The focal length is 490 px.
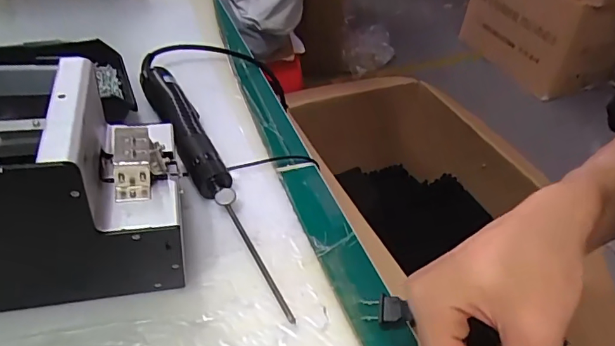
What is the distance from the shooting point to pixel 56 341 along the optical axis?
34.8 centimetres

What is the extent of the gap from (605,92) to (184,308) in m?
2.201

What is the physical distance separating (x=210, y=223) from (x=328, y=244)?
111mm

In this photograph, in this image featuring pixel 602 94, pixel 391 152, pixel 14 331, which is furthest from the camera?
pixel 602 94

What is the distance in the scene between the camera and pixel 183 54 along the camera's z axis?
639 mm

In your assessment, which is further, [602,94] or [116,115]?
[602,94]

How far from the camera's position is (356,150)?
1387mm

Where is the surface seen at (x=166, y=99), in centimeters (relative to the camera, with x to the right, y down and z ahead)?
(-15.4, -8.1, 53.3)

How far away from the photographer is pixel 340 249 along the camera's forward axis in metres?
0.450

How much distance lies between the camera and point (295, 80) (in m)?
1.393

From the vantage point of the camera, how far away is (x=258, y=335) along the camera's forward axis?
0.369m

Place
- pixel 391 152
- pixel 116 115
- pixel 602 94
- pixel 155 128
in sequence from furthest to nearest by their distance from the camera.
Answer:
pixel 602 94, pixel 391 152, pixel 116 115, pixel 155 128

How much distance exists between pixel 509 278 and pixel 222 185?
30.1cm

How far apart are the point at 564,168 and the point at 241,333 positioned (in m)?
2.085

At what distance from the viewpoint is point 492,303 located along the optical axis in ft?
0.697

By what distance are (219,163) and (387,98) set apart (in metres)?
0.870

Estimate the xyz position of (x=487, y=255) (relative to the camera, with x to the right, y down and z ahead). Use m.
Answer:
(0.084, 0.038, 0.226)

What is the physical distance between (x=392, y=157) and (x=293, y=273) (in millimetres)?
1069

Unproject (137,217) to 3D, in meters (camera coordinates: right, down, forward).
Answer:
(-0.122, 0.031, 0.348)

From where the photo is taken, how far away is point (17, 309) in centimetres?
36.3

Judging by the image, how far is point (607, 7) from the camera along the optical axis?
5.751ft

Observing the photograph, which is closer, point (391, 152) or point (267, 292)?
point (267, 292)

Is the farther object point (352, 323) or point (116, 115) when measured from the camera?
point (116, 115)
